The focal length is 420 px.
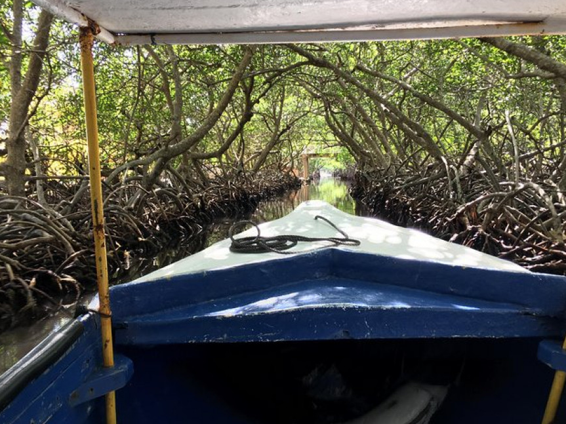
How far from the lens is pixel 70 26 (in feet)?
23.3

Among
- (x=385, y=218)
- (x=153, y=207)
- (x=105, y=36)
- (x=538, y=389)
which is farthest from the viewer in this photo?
(x=385, y=218)

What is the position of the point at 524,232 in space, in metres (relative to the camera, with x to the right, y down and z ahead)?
(2.93, 0.26, 5.18)

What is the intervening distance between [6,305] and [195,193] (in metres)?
7.43

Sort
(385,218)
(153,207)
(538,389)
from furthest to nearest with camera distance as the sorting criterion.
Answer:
(385,218) > (153,207) > (538,389)

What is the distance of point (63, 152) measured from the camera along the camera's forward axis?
1030 cm

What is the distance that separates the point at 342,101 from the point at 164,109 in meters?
5.36

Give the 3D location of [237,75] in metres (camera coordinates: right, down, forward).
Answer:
(-0.82, -2.43, 7.36)

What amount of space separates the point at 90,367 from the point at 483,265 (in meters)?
1.79

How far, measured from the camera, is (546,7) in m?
1.35

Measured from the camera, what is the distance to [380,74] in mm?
8396

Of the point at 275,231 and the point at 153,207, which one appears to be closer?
the point at 275,231

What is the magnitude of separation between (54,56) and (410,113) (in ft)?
36.0

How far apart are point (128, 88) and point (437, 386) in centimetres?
1016

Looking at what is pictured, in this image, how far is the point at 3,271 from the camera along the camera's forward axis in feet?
13.4

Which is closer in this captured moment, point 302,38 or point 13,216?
point 302,38

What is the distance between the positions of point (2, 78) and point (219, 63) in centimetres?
363

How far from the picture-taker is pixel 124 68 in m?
9.12

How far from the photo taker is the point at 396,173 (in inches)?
455

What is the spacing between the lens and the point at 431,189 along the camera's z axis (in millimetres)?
8820

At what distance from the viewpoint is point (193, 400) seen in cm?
184

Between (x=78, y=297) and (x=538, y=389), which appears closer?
(x=538, y=389)

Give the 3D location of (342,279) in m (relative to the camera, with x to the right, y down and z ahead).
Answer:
(0.27, 0.32, 1.96)
